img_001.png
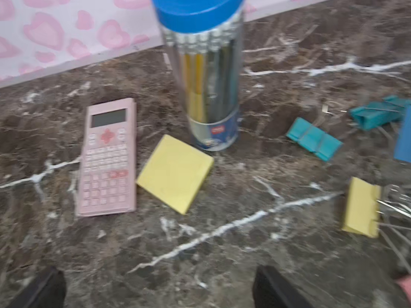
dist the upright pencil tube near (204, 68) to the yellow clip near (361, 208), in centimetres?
About 21.1 centimetres.
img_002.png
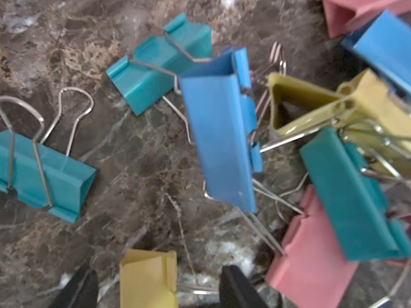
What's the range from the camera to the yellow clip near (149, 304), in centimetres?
About 11.3 centimetres.
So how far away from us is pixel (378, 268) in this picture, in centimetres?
About 15.2 centimetres.
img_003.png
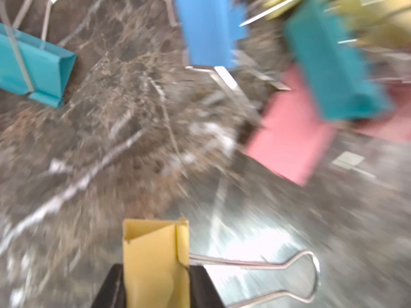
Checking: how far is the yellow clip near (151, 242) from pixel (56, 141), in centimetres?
About 7.5 centimetres.
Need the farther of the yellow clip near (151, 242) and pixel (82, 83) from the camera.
Pixel (82, 83).
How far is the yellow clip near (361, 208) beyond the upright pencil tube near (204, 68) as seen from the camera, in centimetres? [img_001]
About 8.7 centimetres.
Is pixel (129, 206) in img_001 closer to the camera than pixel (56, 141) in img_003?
No.
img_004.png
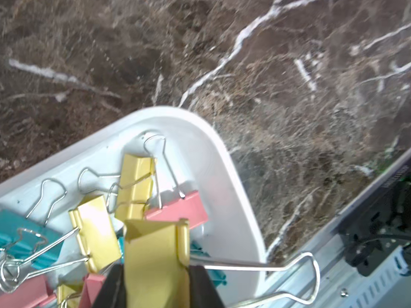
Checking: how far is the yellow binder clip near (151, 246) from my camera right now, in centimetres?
About 8.7 centimetres.
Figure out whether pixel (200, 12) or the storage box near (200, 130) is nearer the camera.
The storage box near (200, 130).
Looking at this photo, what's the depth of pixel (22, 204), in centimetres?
About 17.1 centimetres.
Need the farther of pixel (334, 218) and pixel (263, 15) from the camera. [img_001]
Pixel (263, 15).
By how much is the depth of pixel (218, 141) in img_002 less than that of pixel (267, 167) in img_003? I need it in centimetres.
4.1 centimetres.
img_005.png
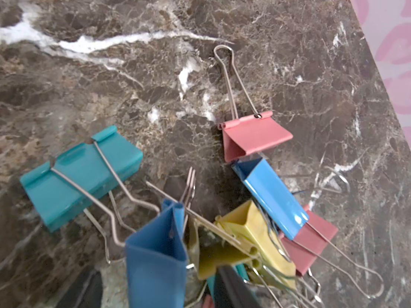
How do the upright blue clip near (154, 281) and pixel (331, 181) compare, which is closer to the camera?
The upright blue clip near (154, 281).
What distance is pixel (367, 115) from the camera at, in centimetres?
About 32.1 centimetres.
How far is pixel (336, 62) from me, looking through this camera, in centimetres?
About 29.9 centimetres.
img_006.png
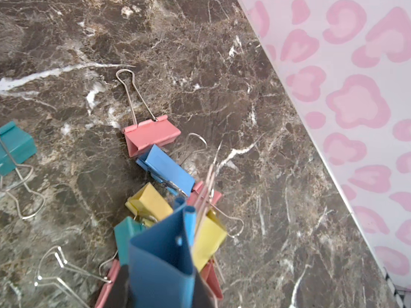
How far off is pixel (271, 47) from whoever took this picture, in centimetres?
About 49.8 centimetres.
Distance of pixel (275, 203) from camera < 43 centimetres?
Yes.
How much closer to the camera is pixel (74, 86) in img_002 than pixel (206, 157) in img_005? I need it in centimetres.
4.6 centimetres.
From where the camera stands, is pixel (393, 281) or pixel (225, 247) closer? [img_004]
Pixel (225, 247).
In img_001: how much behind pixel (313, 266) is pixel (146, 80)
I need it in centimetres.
About 11.0 centimetres.
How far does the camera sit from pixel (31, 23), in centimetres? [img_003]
About 10.7 centimetres.
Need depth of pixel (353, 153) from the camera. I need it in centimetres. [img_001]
About 32.9 centimetres.
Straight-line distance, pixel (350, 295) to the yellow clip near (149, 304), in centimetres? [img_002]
About 10.3 centimetres.
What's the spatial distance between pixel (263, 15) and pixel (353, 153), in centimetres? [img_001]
About 24.6 centimetres.
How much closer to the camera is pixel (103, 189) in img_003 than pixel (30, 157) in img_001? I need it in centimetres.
23.8 centimetres.
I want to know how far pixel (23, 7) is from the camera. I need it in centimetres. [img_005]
About 11.0 centimetres.
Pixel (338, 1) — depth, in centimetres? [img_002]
About 14.1 centimetres.
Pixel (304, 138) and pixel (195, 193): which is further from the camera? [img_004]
Pixel (304, 138).
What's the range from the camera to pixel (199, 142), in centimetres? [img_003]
About 13.3 centimetres.
